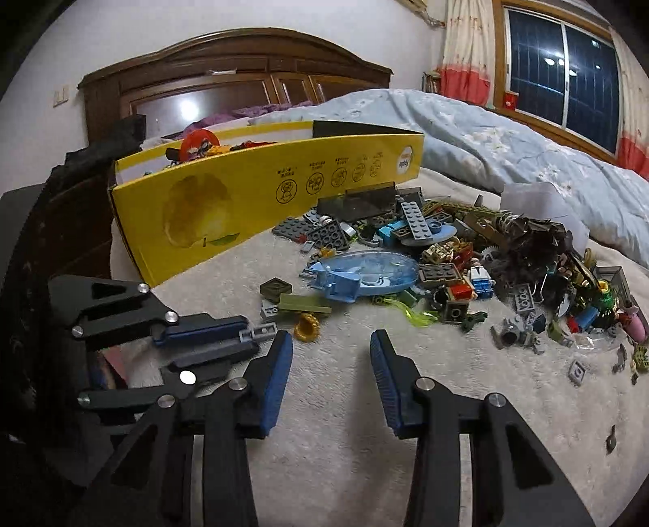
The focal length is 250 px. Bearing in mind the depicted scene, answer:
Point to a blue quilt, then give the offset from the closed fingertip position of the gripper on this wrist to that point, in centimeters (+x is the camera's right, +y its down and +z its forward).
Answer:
(507, 138), offset (45.7, -38.0, 32.1)

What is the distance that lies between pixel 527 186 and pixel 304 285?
0.238m

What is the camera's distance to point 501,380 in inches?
4.31

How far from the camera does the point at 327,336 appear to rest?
144 millimetres

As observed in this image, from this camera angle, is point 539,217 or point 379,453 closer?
point 379,453

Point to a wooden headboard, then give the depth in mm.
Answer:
(227,77), 838 mm

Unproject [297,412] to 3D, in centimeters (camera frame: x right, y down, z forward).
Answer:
(-1.6, 6.8, 10.7)

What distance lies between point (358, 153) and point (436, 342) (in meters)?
0.246

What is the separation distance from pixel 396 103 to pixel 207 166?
0.838 m

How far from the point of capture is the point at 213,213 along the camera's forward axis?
19.2cm

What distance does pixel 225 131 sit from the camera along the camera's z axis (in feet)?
1.412

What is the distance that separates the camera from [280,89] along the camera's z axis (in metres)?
1.024

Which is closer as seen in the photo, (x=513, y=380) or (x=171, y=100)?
(x=513, y=380)

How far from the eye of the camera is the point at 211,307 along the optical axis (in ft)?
0.527

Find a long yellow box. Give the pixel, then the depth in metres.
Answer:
(260, 191), 0.216 metres

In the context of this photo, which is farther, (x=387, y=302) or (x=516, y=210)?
(x=516, y=210)

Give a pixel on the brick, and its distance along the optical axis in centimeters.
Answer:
(260, 333), 14.6 centimeters

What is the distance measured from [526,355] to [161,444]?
19.3 cm

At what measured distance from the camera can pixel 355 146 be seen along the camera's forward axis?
0.273 meters

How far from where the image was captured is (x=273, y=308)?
0.157 metres

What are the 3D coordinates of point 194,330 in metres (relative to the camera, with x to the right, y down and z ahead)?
(-0.077, 0.034, 0.123)
